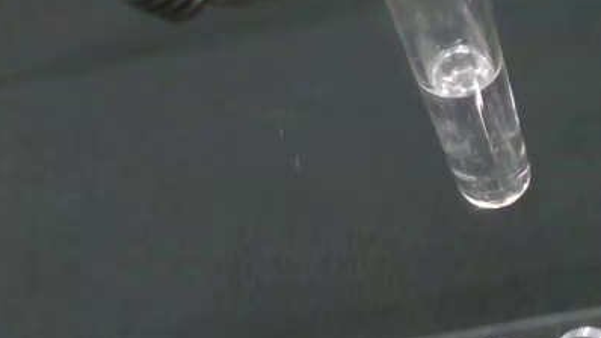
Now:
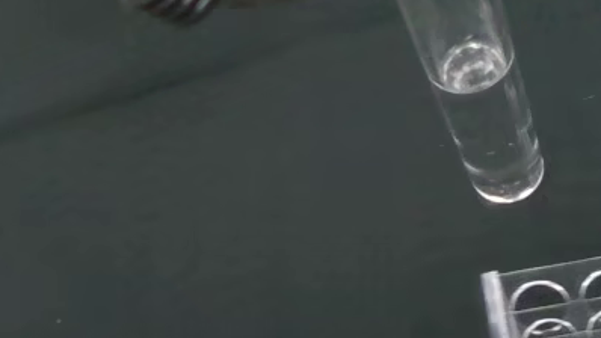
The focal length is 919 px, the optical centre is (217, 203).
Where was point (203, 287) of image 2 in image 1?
out of view
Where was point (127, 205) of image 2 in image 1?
out of view
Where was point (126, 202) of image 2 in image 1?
out of view
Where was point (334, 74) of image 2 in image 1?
[41, 129]
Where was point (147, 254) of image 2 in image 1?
out of view
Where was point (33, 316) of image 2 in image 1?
out of view
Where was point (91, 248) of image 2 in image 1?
out of view
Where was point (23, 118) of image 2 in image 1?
out of view
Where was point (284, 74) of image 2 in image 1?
out of view
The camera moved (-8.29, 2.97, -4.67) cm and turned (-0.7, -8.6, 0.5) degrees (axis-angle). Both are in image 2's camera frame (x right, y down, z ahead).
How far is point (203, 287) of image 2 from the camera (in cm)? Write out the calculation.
Match in image 1: out of view, so can't triangulate
Depth ≈ 47.6 cm
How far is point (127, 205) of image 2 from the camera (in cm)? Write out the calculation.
Match in image 1: out of view, so can't triangulate
Depth ≈ 52.3 cm
